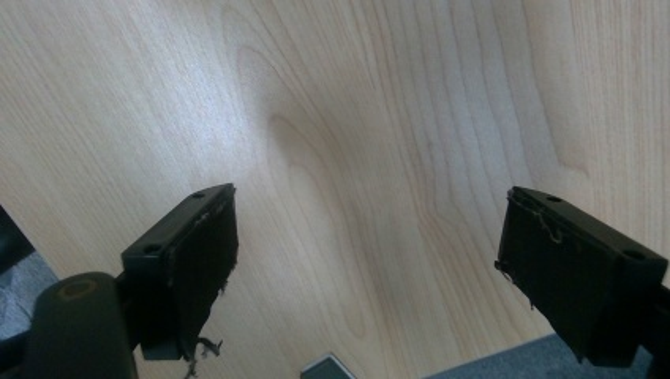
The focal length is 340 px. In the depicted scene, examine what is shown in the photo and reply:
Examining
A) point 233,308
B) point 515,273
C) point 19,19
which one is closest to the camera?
point 515,273

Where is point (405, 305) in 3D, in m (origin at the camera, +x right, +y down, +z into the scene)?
(0.037, 0.060, 0.179)

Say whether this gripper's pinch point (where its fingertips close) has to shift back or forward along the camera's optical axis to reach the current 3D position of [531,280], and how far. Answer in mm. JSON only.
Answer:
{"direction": "back", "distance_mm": 24}

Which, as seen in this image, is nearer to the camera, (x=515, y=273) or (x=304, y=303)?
(x=515, y=273)

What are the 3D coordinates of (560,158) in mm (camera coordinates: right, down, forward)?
(105, -15, 158)

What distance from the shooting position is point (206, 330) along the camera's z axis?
0.572 ft

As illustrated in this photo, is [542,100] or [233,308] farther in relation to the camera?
[233,308]

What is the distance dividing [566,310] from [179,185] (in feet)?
0.469

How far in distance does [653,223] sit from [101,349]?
232 mm

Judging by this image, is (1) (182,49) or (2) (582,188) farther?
(2) (582,188)

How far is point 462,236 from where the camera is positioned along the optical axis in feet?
0.551

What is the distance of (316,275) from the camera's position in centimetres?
16.9

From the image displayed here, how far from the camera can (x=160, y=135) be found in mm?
142

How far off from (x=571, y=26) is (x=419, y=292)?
0.137m

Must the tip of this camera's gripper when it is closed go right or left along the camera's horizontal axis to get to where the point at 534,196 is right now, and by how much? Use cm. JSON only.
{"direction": "right", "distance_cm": 4.4}

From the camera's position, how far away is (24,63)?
0.130 m

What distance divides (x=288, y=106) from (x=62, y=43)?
87 millimetres

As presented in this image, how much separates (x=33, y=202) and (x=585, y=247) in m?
0.197

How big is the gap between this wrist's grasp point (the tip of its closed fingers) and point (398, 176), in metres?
0.050

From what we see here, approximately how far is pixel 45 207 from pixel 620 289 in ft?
0.650

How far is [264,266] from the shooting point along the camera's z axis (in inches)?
6.50

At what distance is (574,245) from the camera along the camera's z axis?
0.240 ft

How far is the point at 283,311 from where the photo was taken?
17.4 cm

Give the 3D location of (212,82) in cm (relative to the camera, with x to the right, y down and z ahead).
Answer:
(-4.9, -4.3, 13.7)

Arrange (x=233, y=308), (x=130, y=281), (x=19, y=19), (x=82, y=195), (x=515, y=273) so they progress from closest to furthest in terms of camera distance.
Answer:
(x=130, y=281) → (x=515, y=273) → (x=19, y=19) → (x=82, y=195) → (x=233, y=308)

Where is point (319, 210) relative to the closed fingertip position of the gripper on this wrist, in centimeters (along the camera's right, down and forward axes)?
(-1.5, 0.1, 4.6)

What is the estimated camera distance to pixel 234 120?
14.2 cm
